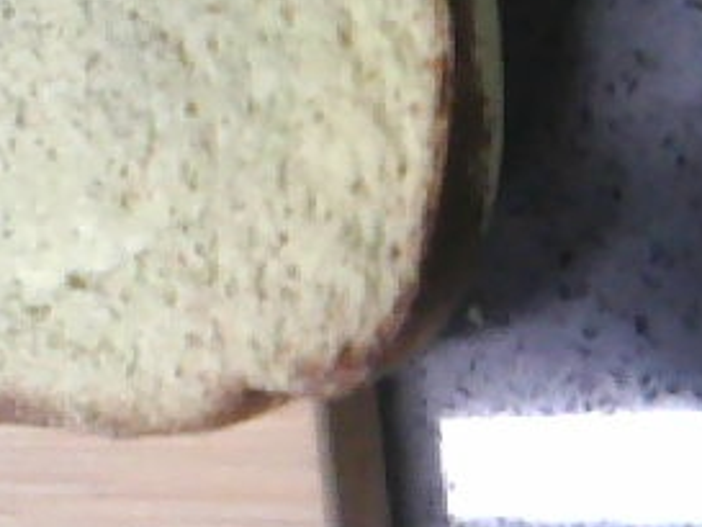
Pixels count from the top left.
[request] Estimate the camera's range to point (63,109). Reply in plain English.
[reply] Seen from the camera, point (63,109) lies at a depth of 21.0 centimeters.
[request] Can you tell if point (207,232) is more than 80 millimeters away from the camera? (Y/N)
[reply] Y
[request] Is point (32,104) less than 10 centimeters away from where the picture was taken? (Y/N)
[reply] N
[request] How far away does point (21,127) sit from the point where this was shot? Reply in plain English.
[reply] The camera sees point (21,127) at a depth of 21.7 centimeters.
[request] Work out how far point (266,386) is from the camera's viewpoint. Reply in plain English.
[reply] The range from the camera to point (266,386) is 18.7 centimeters.
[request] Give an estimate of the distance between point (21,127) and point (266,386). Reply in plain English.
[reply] The straight-line distance between point (21,127) and point (266,386) is 6.8 centimeters.
